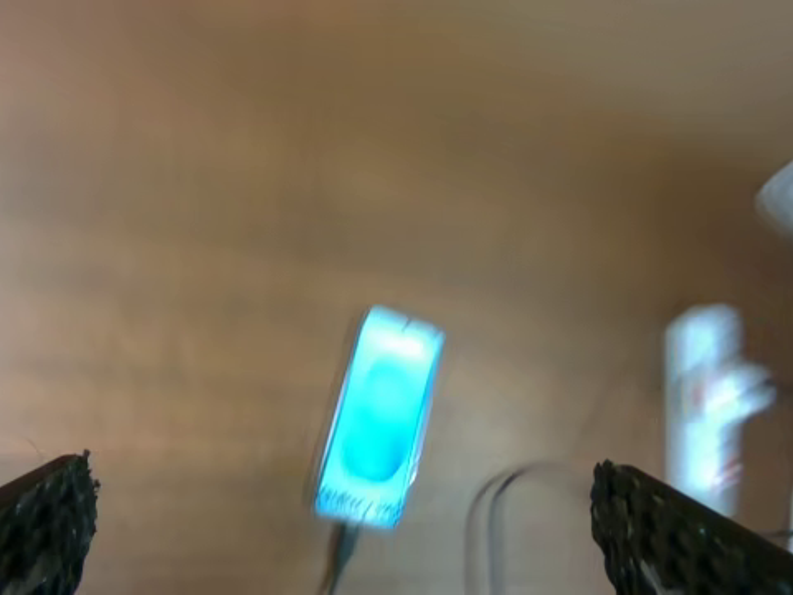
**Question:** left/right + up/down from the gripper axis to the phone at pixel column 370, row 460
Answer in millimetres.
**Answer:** 12 mm right; 210 mm down

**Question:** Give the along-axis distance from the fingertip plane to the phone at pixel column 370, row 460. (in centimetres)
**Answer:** 23 cm

